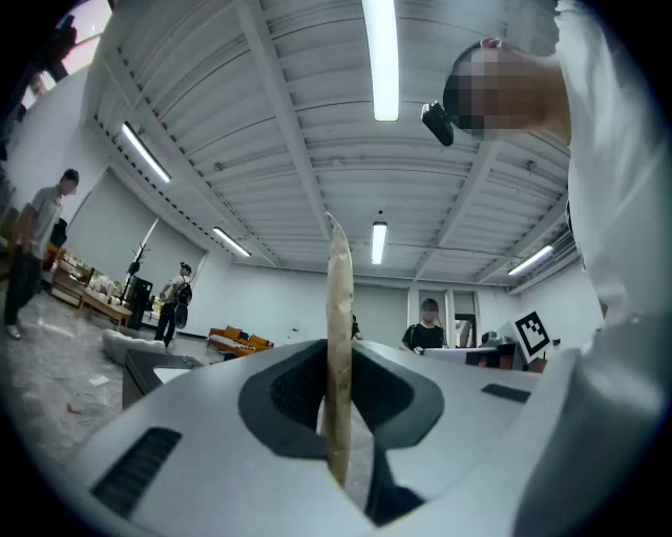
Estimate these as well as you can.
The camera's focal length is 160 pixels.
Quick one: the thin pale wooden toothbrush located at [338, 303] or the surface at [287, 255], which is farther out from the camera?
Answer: The surface at [287, 255]
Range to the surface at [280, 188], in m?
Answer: 2.102 m
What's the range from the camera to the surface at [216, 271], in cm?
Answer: 434.8 cm
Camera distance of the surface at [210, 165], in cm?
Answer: 174.1 cm
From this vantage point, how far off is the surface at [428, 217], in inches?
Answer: 84.2 in
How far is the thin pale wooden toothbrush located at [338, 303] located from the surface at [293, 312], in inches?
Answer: 164.6 in
